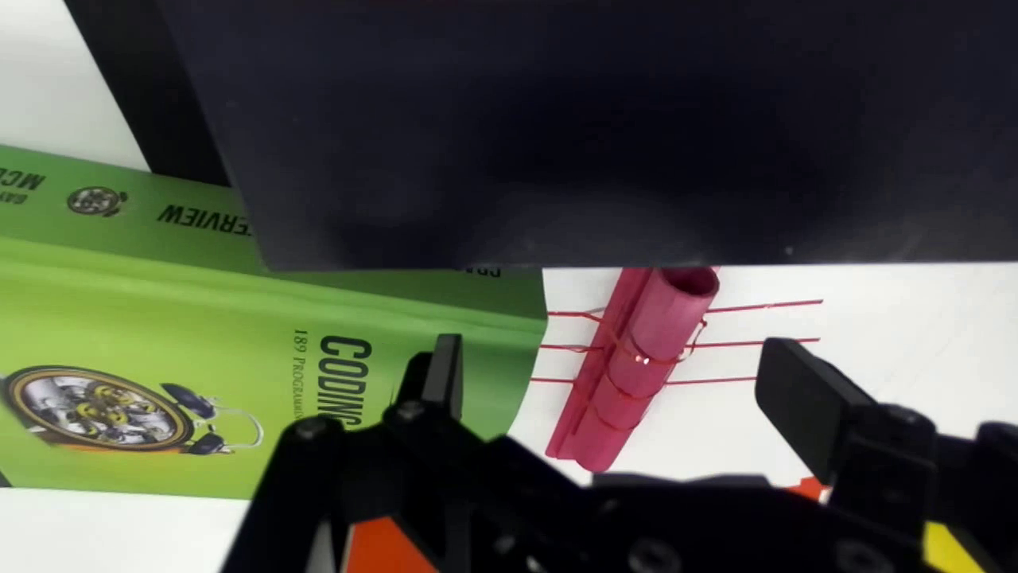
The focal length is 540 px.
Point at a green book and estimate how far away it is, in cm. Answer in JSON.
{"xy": [159, 317], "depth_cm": 18.2}
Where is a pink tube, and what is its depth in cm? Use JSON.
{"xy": [637, 375], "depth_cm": 25.8}
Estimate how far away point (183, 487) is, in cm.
27.5
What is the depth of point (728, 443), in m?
0.359
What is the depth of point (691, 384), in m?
0.310
